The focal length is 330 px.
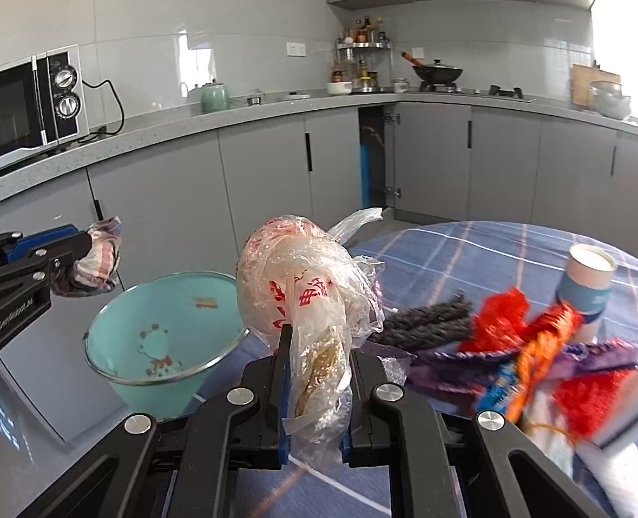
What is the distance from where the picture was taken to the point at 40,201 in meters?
0.529

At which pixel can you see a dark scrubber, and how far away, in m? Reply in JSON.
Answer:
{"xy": [426, 318], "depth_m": 0.237}

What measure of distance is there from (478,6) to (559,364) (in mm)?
2426

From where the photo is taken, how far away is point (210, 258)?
3.234 ft

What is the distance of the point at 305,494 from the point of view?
0.543ft

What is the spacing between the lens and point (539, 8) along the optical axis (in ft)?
4.373

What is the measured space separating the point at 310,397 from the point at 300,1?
2306mm

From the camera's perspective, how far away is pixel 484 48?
170.6 cm

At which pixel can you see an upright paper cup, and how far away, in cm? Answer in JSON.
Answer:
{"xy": [589, 280], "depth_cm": 22.5}

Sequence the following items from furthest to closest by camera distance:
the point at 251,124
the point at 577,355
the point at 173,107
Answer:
the point at 173,107 → the point at 251,124 → the point at 577,355

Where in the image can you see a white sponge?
[632,413]

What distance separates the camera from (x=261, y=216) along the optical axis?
44.03 inches

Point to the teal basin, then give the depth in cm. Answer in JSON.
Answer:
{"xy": [161, 321], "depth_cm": 46.9}

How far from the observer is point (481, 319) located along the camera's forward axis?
241mm

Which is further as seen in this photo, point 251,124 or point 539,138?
point 539,138

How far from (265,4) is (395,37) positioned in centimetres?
103.6

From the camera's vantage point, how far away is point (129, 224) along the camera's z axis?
0.736 meters

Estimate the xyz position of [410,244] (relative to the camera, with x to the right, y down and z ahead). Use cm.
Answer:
(12.8, -1.9, 45.3)

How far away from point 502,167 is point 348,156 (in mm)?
858

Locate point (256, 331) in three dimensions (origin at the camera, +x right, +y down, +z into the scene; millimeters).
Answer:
(-28, 33, 145)

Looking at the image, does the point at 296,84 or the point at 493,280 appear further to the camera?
the point at 296,84
